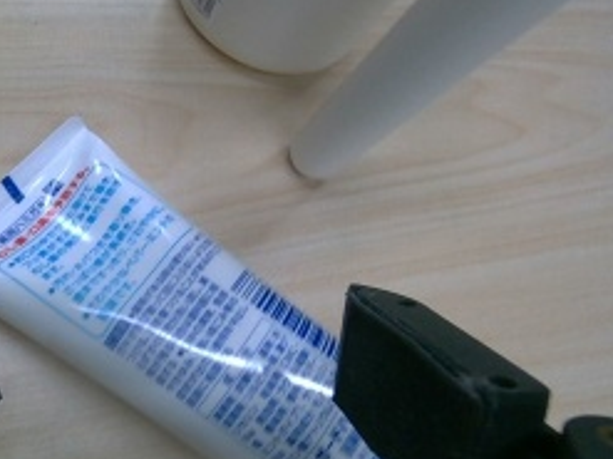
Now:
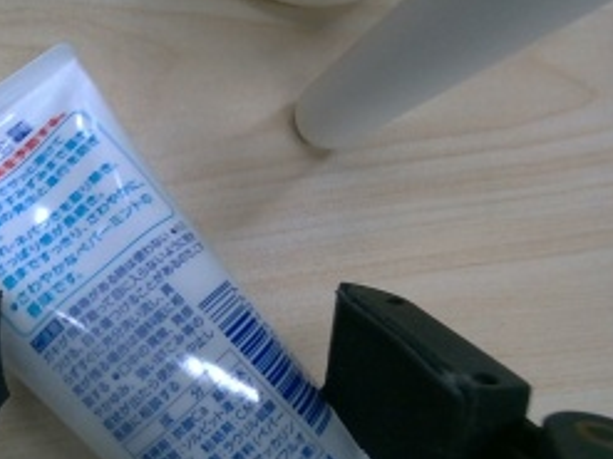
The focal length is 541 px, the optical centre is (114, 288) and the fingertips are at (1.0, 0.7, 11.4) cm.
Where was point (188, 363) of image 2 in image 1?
[235, 332]
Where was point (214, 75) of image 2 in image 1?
[222, 128]
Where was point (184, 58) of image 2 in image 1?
[198, 116]
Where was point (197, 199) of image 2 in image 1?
[220, 224]
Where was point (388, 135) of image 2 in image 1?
[366, 167]
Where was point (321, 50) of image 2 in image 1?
[304, 107]
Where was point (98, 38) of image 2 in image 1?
[129, 105]
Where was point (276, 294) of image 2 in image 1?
[292, 294]
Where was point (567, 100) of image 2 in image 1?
[502, 135]
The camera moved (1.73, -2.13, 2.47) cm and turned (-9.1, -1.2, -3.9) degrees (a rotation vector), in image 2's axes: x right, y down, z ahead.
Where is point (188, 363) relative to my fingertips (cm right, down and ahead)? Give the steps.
Match in image 1: (235, 332)
Lens distortion: small
With the camera's turn undone = (235, 332) rotated by (9.1, 1.2, 3.9) degrees = (246, 255)
Shift in y = 255 - 363 = -108 px
Pixels from centre = 255 - 288 = -33 px
Depth = (focal length * move down - pixels from centre * move ahead) / shift = (541 * (-2.13) - (-33) * 2.47) / (-108) = (-1152.33 - (-81.51)) / (-108) = -1070.82 / (-108) = 9.9 cm
Right of the camera = (x - centre x) * depth / focal length = (188 - 114) * 9.9 / 541 = 1.4 cm
Down from the camera = (y - centre y) * depth / focal length = (363 - 288) * 9.9 / 541 = 1.4 cm
Offset = (right, down, depth) - fingertips = (1.4, 1.4, 9.9) - (1.0, 0.7, 11.4) = (0.4, 0.7, -1.5) cm
Is that point where the fingertips would close? yes
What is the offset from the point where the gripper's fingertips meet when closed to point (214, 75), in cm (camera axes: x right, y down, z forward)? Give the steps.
Match in image 1: (222, 128)
Lens distortion: small
With the camera's turn undone = (222, 128) rotated by (9.1, 1.2, 3.9) degrees = (255, 37)
Shift in x = 255 - 214 = 41 px
Pixels from centre = 255 - 114 = 141 px
Depth = (focal length * move right - pixels from centre * move ahead) / shift = (541 * 1.73 - 141 * 2.47) / 41 = (935.93 - 348.27) / 41 = 587.66 / 41 = 14.3 cm
Right of the camera = (x - centre x) * depth / focal length = (214 - 114) * 14.3 / 541 = 2.6 cm
Down from the camera = (y - centre y) * depth / focal length = (75 - 288) * 14.3 / 541 = -5.6 cm
Offset = (right, down, depth) - fingertips = (2.6, -5.6, 14.3) - (1.0, 0.7, 11.4) = (1.6, -6.3, 2.9) cm
Is that point where the fingertips would close? no
